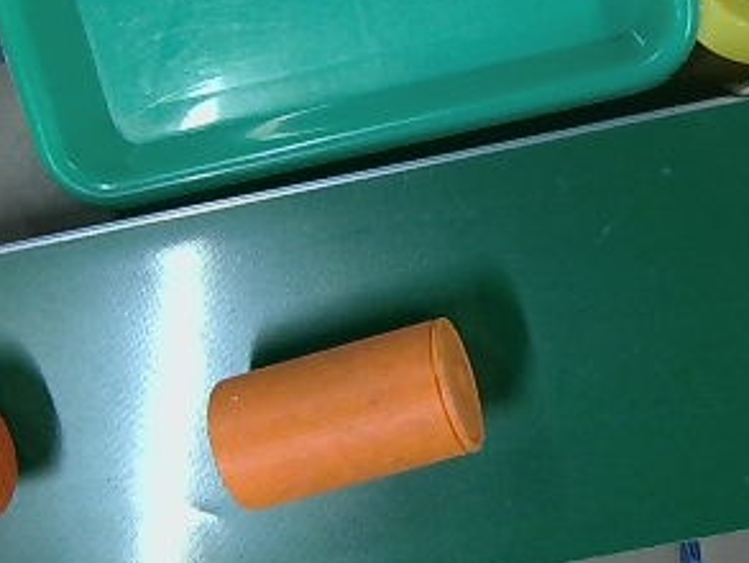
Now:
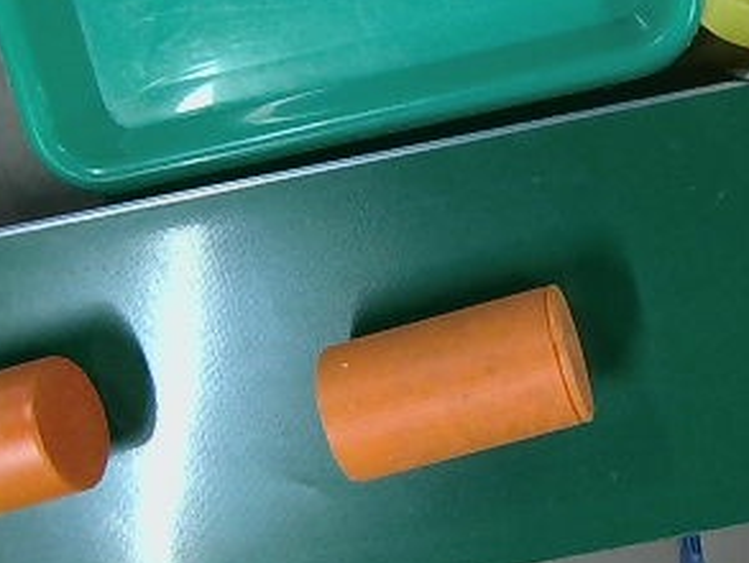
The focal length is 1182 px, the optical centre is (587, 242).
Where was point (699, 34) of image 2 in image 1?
[694, 50]
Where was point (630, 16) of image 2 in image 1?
[626, 33]
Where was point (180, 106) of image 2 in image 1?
[185, 122]
